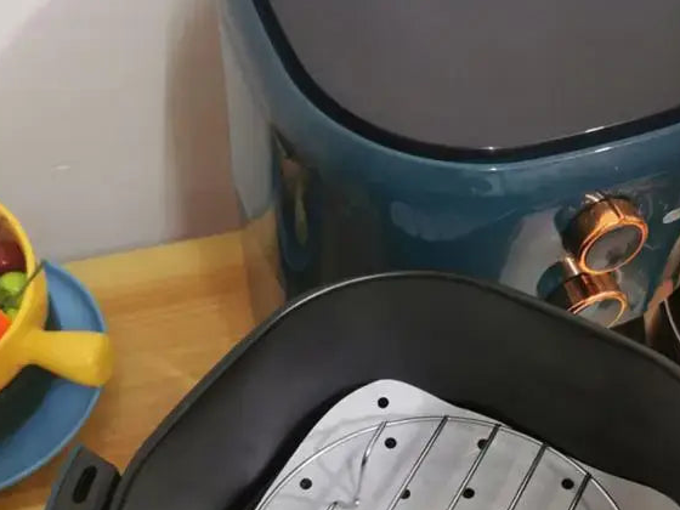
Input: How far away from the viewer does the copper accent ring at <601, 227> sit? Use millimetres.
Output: roughly 742 mm
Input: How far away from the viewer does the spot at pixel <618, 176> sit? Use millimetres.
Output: roughly 735 mm
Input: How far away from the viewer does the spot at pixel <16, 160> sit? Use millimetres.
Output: roughly 949 mm
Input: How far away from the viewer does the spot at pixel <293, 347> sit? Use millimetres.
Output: roughly 773 mm
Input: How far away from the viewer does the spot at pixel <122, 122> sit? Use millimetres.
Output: roughly 945 mm
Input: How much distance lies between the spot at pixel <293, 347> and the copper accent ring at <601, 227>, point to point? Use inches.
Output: roughly 6.2 in
